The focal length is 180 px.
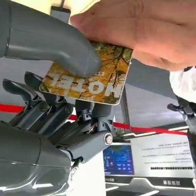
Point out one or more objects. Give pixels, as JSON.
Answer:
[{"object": "hotel key card", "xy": [88, 79]}]

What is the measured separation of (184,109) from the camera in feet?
5.30

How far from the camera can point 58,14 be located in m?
0.48

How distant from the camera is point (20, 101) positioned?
352.2 centimetres

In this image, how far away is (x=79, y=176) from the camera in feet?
11.86

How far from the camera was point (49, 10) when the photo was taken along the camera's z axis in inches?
19.23

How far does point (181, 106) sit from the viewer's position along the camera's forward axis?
1660mm
